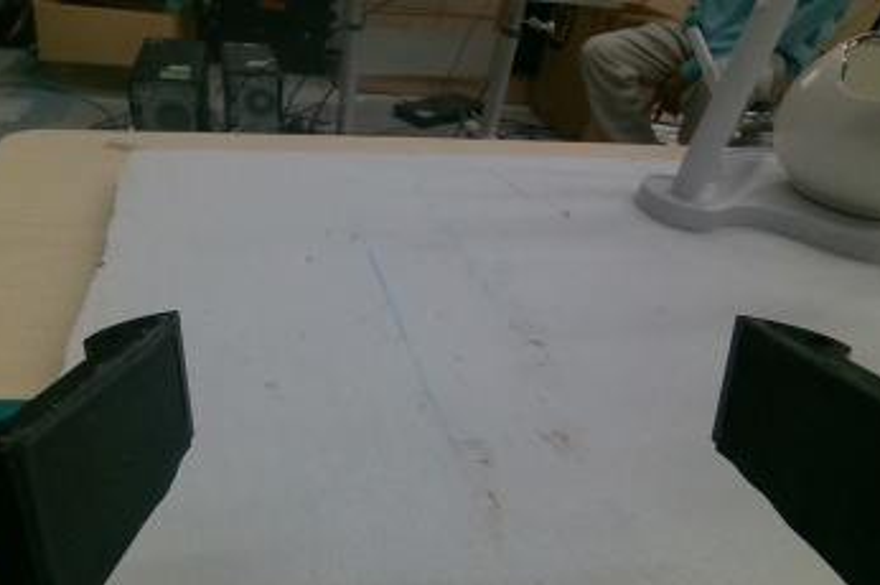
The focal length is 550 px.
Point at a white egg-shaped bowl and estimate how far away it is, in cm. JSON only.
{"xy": [855, 115], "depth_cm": 35.5}
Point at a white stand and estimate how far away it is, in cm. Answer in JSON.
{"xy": [728, 189], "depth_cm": 40.4}
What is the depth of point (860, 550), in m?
0.07
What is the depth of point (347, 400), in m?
0.21
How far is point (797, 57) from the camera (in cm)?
139.2
